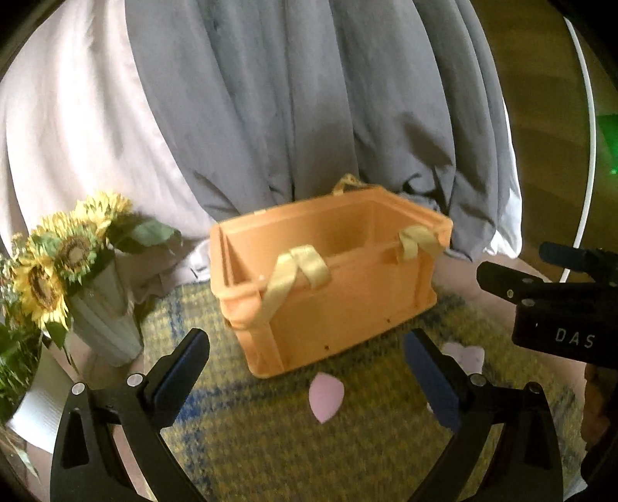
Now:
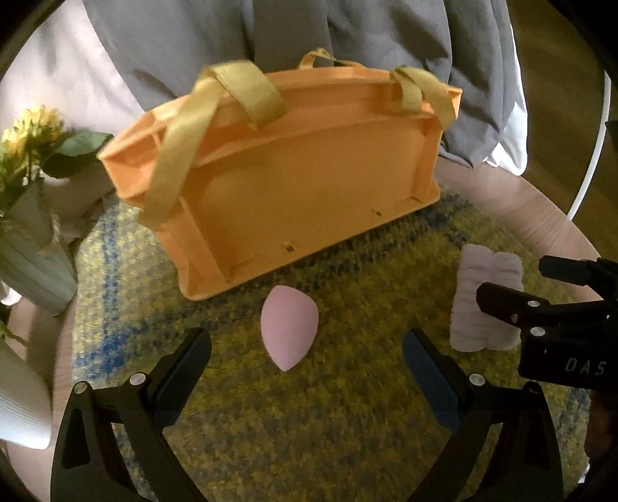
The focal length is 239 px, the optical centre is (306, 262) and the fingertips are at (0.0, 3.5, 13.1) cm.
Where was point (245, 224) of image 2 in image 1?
[300, 334]
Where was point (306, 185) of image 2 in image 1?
[340, 310]
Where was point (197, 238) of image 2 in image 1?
[271, 343]
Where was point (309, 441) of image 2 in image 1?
[334, 464]
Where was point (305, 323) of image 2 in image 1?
[335, 395]
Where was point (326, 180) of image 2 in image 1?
[353, 306]
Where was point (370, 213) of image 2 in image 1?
[383, 320]
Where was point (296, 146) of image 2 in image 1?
[335, 291]
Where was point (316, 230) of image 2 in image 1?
[344, 335]
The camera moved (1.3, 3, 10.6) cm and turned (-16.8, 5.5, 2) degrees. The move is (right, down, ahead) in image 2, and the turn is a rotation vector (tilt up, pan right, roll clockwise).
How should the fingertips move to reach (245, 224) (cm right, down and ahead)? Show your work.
In image 1: (300, 334)
Lens distortion: too large to triangulate
Depth: about 16.7 cm
Right of the camera = (x - centre x) * depth / focal length = (245 - 306) * 16.7 / 239 = -4.3 cm
Down from the camera = (y - centre y) * depth / focal length = (224 - 262) * 16.7 / 239 = -2.7 cm
From the fingertips = (right, down, depth) - fingertips = (-4.3, -2.7, 16.7) - (0.0, 3.5, 13.1) = (-4.3, -6.2, 3.6) cm
Would the fingertips close on that exact spot? no
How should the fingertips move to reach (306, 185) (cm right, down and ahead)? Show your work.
In image 1: (340, 310)
Lens distortion: too large to triangulate
Depth: about 16.5 cm
Right of the camera: about 0.0 cm
Down from the camera: about -5.5 cm
From the fingertips = (right, down, depth) - fingertips = (0.0, -5.5, 16.5) - (0.0, 3.5, 13.1) = (0.0, -9.0, 3.4) cm
Would the fingertips close on that exact spot? no
